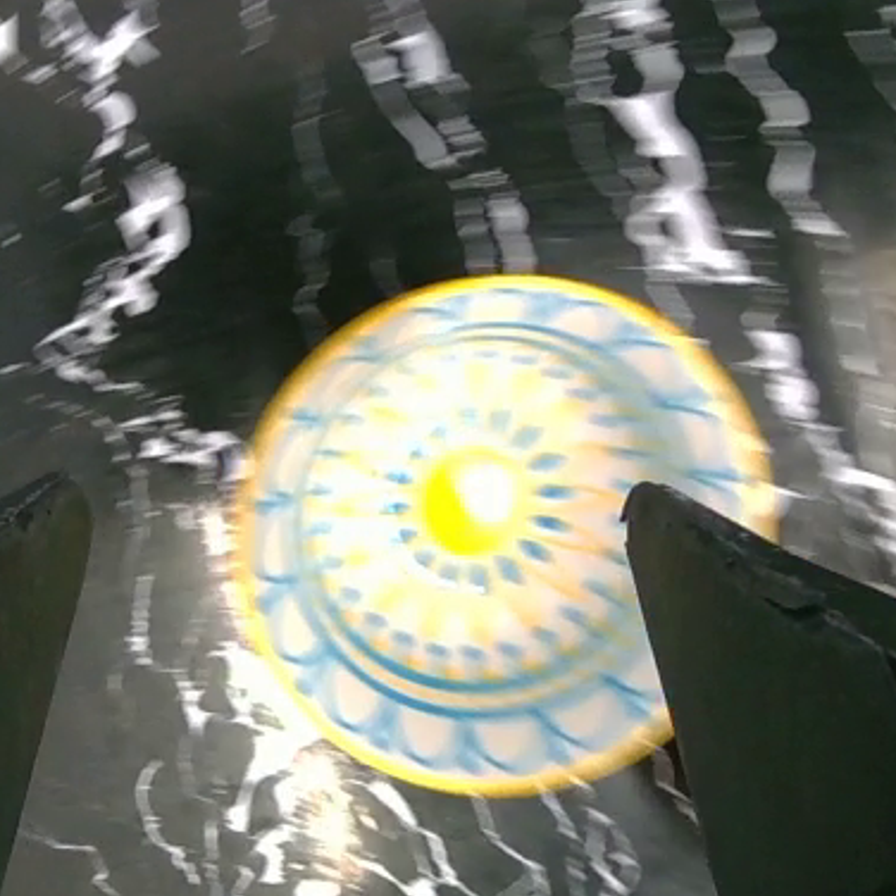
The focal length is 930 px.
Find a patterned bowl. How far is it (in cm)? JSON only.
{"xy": [434, 580], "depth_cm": 25.5}
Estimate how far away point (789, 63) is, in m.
0.277
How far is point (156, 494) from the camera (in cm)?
27.5
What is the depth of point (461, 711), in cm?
23.0
